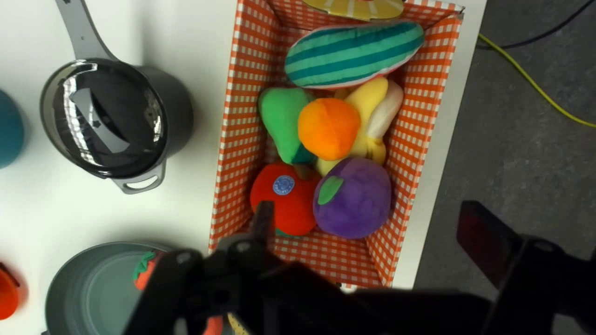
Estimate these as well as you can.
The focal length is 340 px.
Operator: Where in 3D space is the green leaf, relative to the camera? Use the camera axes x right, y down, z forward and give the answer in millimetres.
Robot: (27, 19, 293)
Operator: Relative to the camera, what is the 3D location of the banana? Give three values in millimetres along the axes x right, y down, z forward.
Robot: (63, -56, 312)
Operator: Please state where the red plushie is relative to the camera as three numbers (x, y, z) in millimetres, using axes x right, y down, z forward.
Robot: (-10, 37, 336)
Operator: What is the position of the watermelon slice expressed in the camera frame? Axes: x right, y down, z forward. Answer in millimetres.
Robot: (42, -88, 262)
